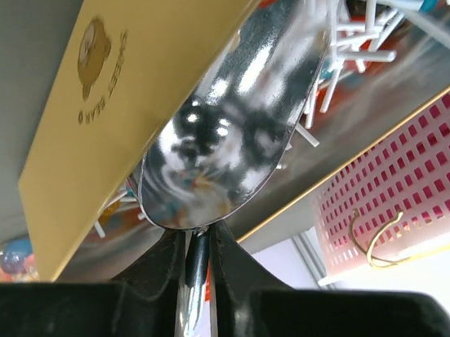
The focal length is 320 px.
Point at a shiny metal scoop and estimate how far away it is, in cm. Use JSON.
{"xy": [220, 148], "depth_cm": 11.8}
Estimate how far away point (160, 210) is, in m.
0.111
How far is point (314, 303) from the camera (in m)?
0.032
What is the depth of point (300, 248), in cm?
80.8
